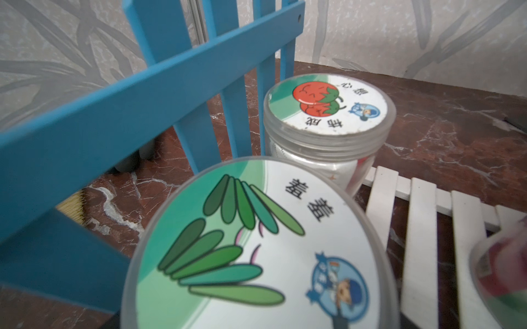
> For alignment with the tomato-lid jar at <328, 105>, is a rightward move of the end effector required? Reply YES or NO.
YES
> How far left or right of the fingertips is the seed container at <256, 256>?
Left by 0.1 cm
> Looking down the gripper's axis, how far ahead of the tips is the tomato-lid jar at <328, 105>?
6.2 cm
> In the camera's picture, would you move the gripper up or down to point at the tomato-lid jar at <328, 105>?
Up
